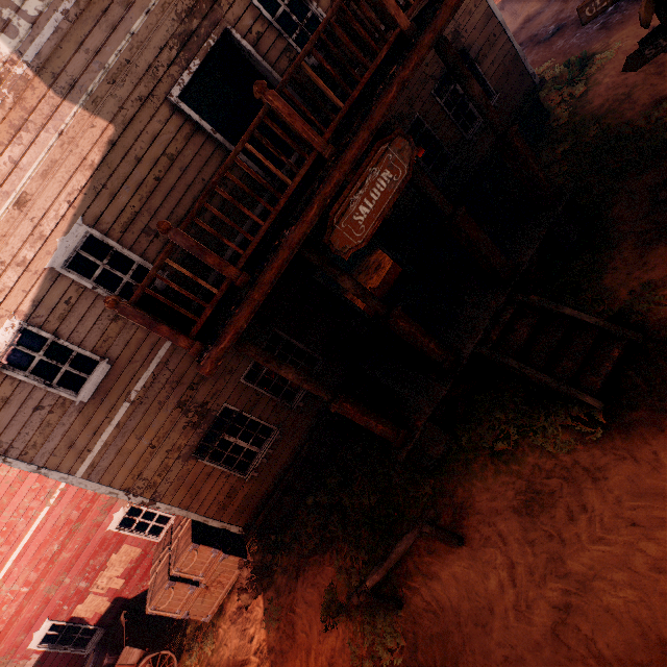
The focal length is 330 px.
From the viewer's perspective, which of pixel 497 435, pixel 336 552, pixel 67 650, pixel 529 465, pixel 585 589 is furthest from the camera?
pixel 67 650

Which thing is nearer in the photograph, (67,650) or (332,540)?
(332,540)

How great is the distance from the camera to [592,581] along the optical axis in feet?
13.0

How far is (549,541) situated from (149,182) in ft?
28.0

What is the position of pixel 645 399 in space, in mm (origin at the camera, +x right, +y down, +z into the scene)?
(4215, 894, 4504)

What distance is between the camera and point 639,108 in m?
7.20

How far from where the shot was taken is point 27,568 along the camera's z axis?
9.25m

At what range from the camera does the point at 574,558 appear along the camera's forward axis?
4211 mm

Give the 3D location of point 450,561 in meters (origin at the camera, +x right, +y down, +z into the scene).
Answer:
(1.87, 3.62, 5.31)

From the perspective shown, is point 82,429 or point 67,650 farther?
point 67,650

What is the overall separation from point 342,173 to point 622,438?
5074 millimetres

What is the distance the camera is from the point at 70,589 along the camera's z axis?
32.1ft

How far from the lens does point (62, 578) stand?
31.6ft

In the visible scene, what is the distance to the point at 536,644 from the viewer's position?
4.08 meters

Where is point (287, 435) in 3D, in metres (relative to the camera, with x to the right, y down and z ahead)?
(-1.14, 2.50, 8.22)

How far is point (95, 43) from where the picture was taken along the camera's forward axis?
5445 millimetres

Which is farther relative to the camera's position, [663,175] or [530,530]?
[663,175]

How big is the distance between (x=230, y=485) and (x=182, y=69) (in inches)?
336

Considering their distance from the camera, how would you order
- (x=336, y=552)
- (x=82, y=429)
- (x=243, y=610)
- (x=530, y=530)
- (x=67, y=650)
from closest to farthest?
(x=530, y=530), (x=82, y=429), (x=336, y=552), (x=243, y=610), (x=67, y=650)

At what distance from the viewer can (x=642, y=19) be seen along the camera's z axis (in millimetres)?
4328

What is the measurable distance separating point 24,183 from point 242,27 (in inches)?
185

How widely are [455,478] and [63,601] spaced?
39.5 feet

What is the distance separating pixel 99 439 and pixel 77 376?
1.85 meters
